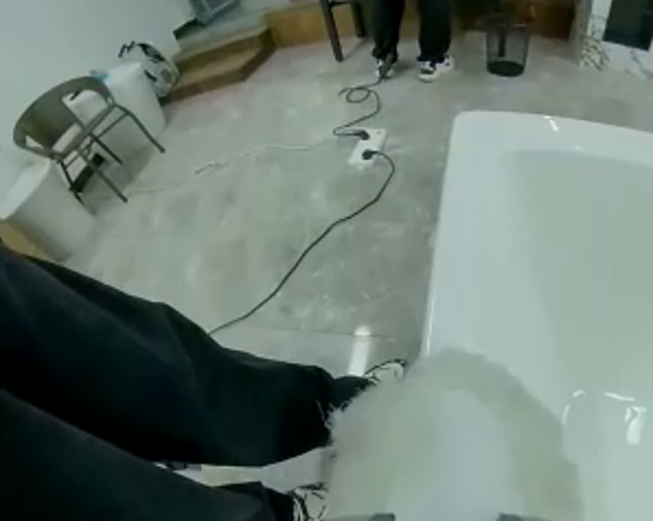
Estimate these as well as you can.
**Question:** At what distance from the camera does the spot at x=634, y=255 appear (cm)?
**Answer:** roughly 28.8cm

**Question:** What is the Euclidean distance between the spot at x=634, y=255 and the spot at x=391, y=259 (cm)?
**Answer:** roughly 69.6cm

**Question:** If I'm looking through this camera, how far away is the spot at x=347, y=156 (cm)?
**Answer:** roughly 134.7cm

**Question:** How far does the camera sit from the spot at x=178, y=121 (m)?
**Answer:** roughly 2.283m

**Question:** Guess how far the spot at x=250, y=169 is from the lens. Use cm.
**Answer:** roughly 152.9cm

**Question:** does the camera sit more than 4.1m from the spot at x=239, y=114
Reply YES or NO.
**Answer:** NO

